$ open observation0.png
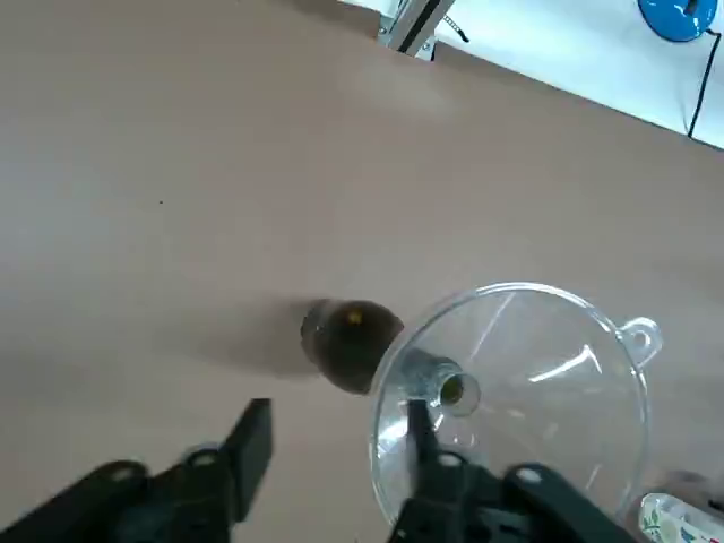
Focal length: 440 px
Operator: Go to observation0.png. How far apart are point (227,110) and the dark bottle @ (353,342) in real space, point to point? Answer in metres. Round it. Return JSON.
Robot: {"result_m": 0.32}
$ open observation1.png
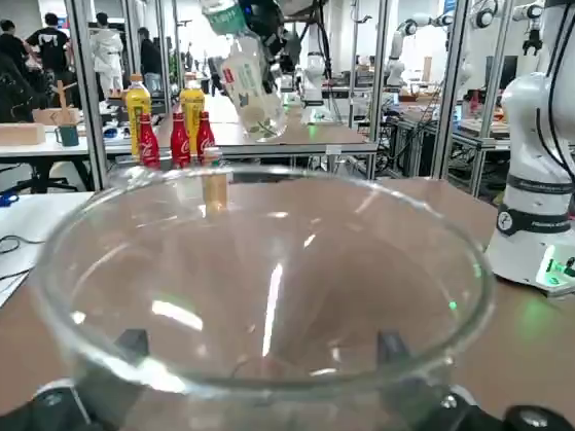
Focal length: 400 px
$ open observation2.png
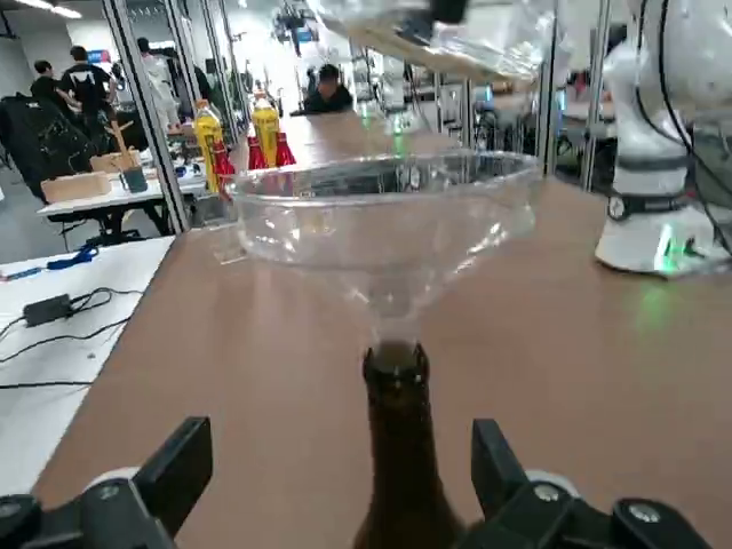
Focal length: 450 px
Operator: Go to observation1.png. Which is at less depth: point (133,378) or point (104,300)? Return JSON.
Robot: {"result": "point (133,378)"}
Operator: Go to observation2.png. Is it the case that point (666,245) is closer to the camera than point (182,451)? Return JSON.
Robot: {"result": false}
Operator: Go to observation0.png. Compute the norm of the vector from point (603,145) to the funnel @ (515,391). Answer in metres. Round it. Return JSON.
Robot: {"result_m": 0.55}
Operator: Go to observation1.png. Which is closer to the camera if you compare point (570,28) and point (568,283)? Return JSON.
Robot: {"result": "point (570,28)"}
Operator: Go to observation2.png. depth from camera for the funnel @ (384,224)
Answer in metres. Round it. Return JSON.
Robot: {"result_m": 0.14}
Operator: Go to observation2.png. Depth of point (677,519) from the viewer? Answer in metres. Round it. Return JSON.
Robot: {"result_m": 0.09}
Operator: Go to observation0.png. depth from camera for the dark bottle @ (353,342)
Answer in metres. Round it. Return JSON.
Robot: {"result_m": 0.36}
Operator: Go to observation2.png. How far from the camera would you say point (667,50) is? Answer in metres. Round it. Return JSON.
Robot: {"result_m": 0.64}
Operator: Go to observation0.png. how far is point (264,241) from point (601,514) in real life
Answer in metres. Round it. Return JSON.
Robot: {"result_m": 0.46}
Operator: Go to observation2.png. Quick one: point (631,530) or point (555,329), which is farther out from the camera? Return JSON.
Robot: {"result": "point (555,329)"}
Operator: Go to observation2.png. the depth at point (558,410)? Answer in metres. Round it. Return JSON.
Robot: {"result_m": 0.54}
